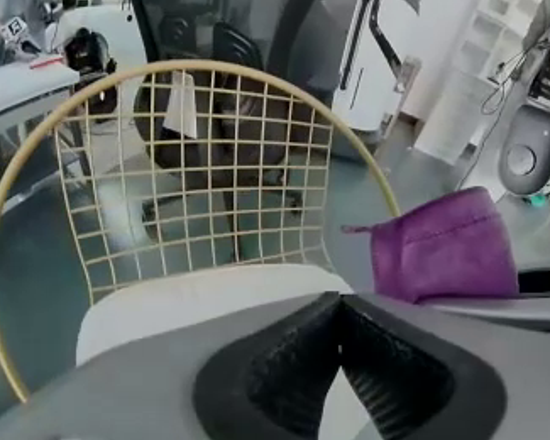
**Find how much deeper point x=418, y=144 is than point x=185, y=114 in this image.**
about 116.6 cm

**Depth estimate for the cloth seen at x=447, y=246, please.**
about 12.4 cm

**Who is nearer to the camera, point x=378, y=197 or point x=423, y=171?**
point x=378, y=197

